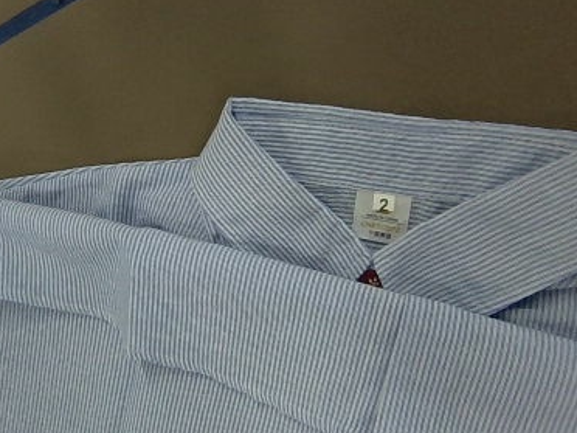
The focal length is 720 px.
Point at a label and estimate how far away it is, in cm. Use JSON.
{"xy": [379, 211], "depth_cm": 33.8}
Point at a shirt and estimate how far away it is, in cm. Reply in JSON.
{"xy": [182, 418], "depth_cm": 38.5}
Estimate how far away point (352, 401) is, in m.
0.349
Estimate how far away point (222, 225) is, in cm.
35.9
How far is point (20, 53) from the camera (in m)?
0.396
